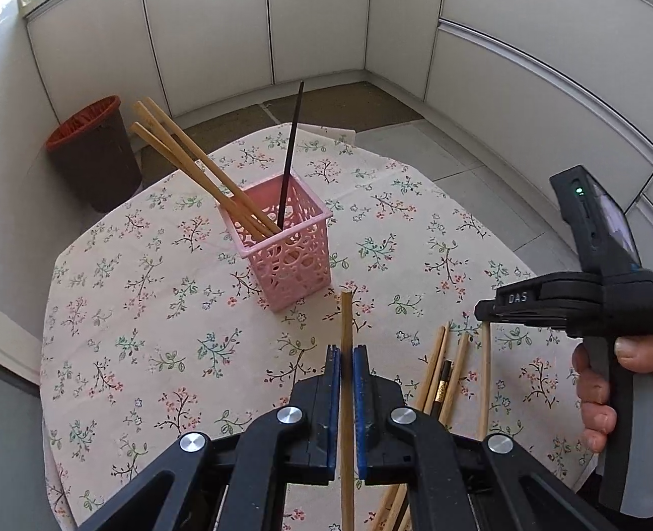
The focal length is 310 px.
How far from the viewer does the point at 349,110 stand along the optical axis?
1.054 m

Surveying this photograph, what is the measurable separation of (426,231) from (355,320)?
0.148 m

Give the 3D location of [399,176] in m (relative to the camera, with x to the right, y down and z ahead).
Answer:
(0.103, -0.128, 0.424)

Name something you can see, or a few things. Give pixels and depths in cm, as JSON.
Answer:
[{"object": "floral table", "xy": [148, 313], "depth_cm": 30.7}, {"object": "pink basket", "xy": [289, 262], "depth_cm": 26.4}]

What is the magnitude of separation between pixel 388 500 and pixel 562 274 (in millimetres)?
214

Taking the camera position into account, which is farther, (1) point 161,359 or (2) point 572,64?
(2) point 572,64

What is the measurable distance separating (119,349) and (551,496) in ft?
1.223

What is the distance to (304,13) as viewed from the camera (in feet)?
2.768

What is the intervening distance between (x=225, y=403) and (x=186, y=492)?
232mm

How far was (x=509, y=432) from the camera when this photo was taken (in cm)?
22.2

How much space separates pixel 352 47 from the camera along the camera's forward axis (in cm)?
103.5

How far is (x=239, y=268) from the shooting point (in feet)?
1.114

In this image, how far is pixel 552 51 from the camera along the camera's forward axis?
1.442ft

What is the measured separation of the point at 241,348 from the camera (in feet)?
0.932

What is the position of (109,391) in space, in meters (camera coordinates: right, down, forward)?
(-0.236, 0.129, 0.252)

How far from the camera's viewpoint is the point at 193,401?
25.3 cm

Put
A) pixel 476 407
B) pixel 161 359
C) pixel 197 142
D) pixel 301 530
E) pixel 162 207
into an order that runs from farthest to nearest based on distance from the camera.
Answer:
1. pixel 197 142
2. pixel 162 207
3. pixel 161 359
4. pixel 476 407
5. pixel 301 530

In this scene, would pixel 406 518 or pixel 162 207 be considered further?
pixel 162 207
